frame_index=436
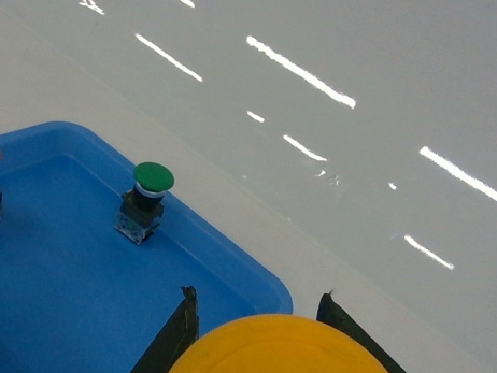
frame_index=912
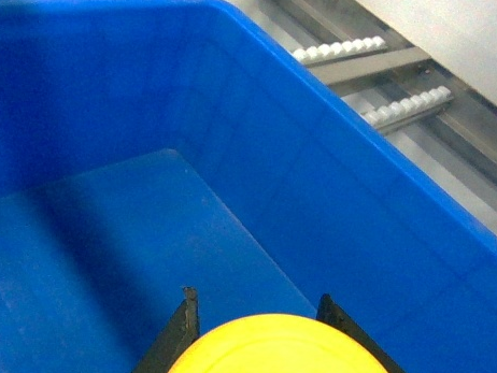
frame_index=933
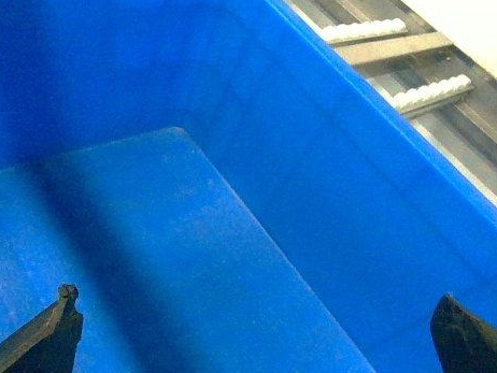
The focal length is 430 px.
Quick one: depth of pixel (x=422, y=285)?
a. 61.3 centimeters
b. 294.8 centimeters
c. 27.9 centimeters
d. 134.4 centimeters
c. 27.9 centimeters

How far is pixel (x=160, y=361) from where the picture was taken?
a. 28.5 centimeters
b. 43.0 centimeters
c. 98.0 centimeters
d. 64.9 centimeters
a. 28.5 centimeters

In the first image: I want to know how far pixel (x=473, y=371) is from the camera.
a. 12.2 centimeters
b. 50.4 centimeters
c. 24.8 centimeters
b. 50.4 centimeters

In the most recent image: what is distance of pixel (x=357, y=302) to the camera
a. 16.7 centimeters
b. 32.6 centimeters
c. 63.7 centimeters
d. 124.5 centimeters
b. 32.6 centimeters

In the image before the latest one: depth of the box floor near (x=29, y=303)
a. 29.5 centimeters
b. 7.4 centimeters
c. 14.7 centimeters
a. 29.5 centimeters

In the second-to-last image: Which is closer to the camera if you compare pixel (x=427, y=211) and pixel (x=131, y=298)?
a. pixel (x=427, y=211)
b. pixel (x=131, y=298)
a. pixel (x=427, y=211)

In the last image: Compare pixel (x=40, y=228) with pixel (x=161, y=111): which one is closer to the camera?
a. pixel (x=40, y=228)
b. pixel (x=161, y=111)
a. pixel (x=40, y=228)

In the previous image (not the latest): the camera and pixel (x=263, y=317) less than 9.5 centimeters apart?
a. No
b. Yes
b. Yes

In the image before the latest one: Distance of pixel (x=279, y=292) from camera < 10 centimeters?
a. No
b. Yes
a. No

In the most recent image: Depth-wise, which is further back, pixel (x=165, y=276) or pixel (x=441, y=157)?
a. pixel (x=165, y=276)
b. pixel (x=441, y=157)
a. pixel (x=165, y=276)

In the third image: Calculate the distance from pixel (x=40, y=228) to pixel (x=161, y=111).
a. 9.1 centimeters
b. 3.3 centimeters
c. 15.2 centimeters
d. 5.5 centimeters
c. 15.2 centimeters

